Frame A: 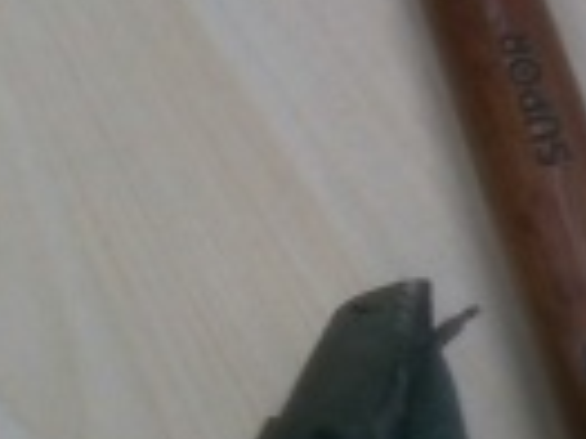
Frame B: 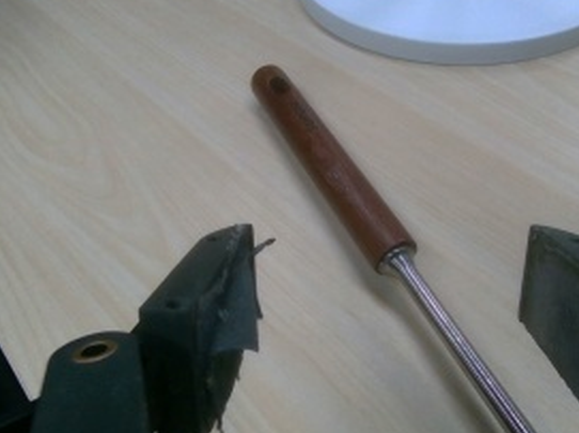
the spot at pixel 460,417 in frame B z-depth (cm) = 13.8
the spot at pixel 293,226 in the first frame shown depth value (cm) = 15.1
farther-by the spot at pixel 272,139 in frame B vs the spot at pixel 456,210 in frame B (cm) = 4.0
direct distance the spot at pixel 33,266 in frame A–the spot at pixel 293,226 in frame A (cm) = 3.9
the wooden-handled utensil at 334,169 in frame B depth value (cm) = 18.4
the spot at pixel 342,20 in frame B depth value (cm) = 25.2
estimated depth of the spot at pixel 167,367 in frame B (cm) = 7.0
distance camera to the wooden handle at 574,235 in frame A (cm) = 12.5
